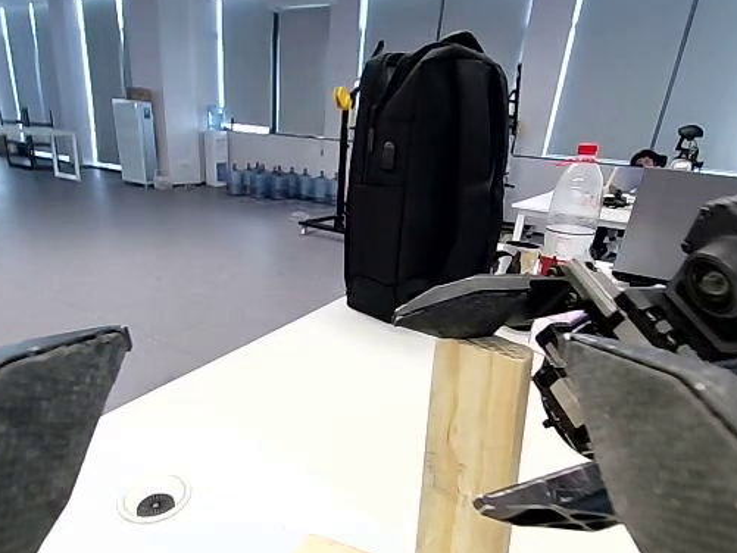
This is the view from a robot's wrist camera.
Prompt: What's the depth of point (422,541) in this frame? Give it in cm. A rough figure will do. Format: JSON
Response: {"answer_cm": 19}

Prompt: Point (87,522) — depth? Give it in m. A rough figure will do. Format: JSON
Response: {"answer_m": 0.32}

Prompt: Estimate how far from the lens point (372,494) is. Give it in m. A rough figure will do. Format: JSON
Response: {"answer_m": 0.39}

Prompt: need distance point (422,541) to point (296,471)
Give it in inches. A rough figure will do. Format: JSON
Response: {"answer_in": 9}

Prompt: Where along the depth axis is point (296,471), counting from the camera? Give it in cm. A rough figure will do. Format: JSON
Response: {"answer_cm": 40}

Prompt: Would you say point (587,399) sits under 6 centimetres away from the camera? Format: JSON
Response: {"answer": false}

